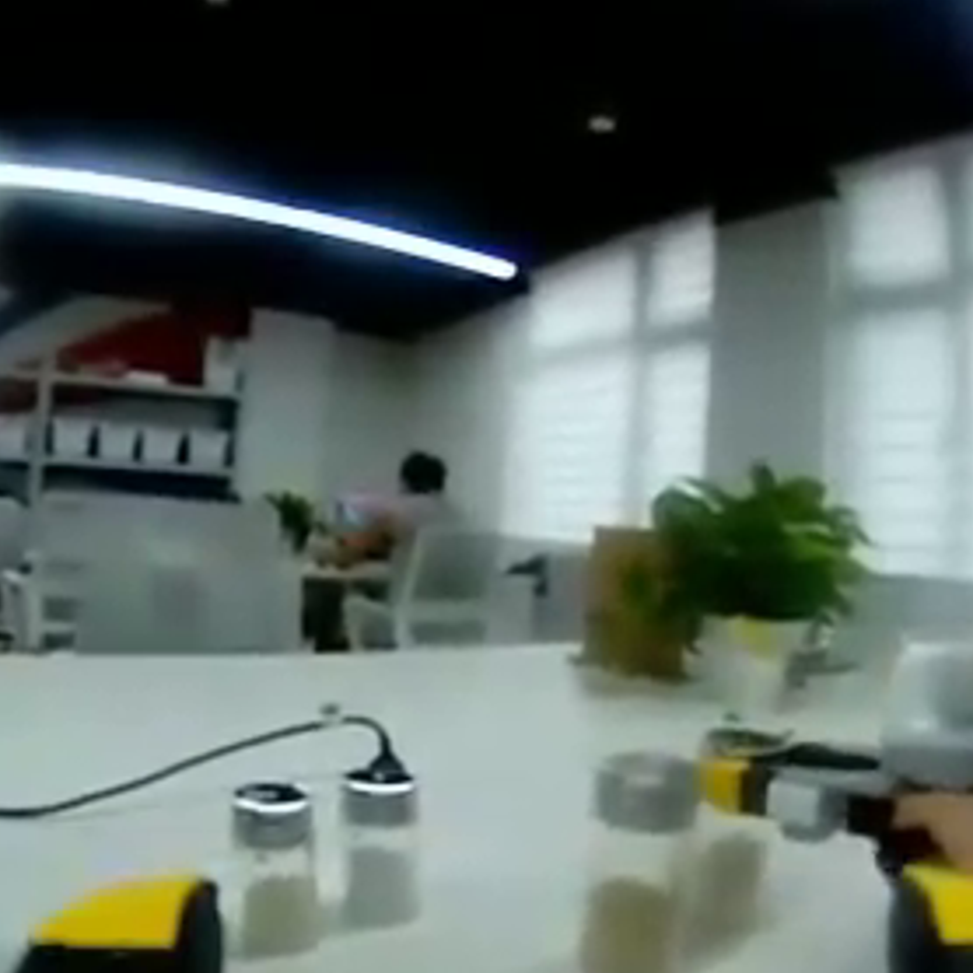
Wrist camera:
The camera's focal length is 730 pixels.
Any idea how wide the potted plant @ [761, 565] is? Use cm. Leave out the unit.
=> 32
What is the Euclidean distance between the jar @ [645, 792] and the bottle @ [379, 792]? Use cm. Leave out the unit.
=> 15
